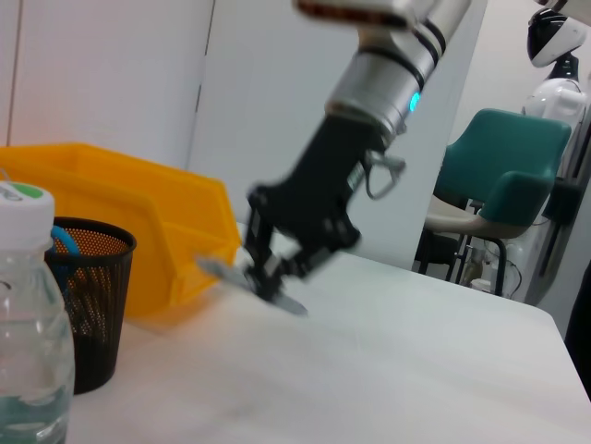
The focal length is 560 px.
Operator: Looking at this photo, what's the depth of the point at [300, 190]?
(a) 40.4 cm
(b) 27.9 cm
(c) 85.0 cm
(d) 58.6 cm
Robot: (a)
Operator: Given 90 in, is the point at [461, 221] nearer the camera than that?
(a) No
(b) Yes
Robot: (b)
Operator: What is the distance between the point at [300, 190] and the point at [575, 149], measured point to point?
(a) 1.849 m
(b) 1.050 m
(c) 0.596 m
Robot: (a)
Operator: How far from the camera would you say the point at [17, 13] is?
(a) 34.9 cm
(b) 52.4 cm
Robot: (b)
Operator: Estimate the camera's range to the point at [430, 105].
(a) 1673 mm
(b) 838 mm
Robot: (b)
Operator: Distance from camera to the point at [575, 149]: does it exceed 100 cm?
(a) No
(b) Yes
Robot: (b)
